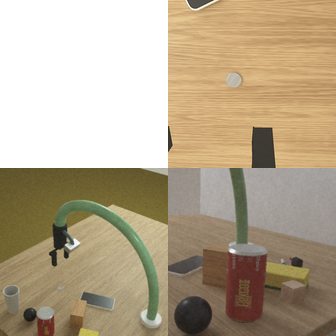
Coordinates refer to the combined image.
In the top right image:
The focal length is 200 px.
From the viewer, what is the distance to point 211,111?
34.2 centimetres

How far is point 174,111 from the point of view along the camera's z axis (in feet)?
1.134

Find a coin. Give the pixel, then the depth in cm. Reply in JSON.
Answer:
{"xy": [233, 79], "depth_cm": 31.9}

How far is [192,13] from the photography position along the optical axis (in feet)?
0.956

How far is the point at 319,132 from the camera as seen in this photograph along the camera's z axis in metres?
0.345

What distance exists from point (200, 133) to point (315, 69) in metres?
0.228

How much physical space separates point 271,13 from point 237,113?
0.560 ft

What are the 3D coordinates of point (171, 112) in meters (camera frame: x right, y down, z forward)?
(-0.139, 0.049, 0.346)

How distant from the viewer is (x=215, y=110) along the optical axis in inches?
13.44

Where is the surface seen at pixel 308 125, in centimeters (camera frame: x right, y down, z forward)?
(9.8, 7.3, 34.2)

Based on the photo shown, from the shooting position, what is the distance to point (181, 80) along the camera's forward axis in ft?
1.069

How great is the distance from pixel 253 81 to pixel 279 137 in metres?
0.115

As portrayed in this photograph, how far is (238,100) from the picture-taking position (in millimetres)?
333

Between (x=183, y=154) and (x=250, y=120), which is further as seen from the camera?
(x=183, y=154)

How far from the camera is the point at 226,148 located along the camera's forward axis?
365mm

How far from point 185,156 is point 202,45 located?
0.215 m

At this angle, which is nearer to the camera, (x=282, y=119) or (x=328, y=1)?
(x=328, y=1)
